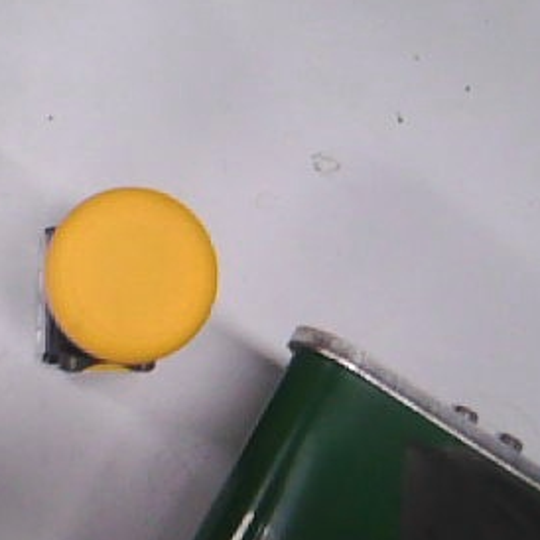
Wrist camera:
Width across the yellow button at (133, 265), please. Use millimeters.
About 37 mm
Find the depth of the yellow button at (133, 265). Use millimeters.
About 210 mm
